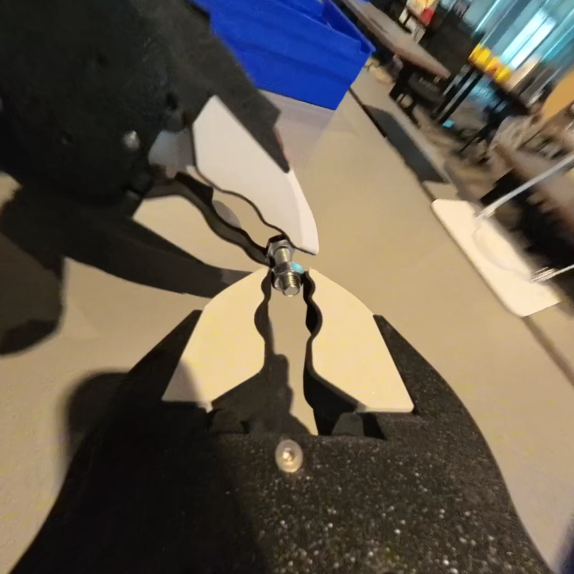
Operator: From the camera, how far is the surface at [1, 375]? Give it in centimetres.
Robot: 12.8
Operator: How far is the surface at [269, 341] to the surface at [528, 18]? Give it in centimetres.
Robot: 775.3
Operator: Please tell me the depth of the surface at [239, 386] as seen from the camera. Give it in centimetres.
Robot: 6.6
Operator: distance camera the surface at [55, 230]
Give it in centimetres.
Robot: 17.4
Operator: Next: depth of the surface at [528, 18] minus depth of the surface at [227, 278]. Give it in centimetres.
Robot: 413.6
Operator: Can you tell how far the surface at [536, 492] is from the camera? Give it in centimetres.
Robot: 20.6
